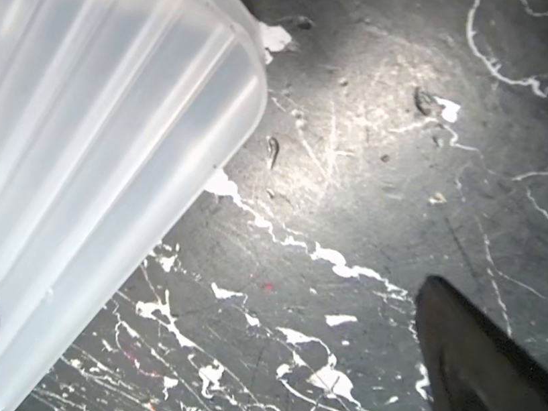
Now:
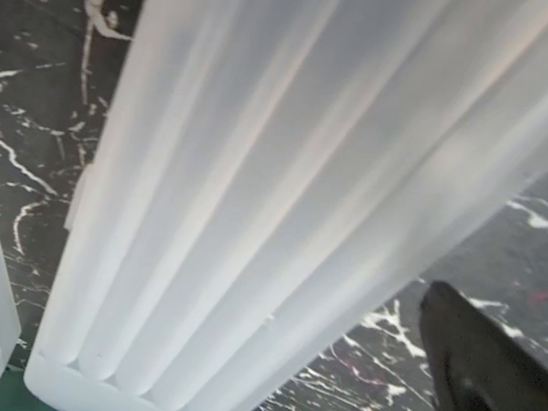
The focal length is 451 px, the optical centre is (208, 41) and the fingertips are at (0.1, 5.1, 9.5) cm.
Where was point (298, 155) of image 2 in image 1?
[69, 140]
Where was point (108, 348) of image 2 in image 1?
out of view
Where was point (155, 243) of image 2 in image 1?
out of view
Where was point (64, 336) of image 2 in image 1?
out of view
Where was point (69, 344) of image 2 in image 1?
out of view
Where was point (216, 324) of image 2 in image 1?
[6, 301]
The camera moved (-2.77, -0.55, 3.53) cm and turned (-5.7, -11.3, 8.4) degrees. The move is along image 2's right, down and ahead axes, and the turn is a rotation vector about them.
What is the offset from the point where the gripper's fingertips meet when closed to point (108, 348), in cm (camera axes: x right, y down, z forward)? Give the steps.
Match in image 1: out of view, so can't triangulate
Depth by eye ≈ 15.0 cm
Right of the camera ≈ -3.3 cm
Down from the camera ≈ 9.5 cm
From the fingertips = (right, down, depth) − fingertips = (-3.3, 9.5, 15.0) − (0.1, 5.1, 9.5) = (-3.4, 4.4, 5.5) cm
Would the fingertips close on that exact spot? no
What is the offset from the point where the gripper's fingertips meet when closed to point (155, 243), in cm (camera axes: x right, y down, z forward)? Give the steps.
Match in image 1: out of view, so can't triangulate
Depth by eye ≈ 12.3 cm
Right of the camera ≈ -1.4 cm
Down from the camera ≈ 5.1 cm
From the fingertips = (right, down, depth) − fingertips = (-1.4, 5.1, 12.3) − (0.1, 5.1, 9.5) = (-1.5, 0.0, 2.8) cm
Would the fingertips close on that exact spot? no
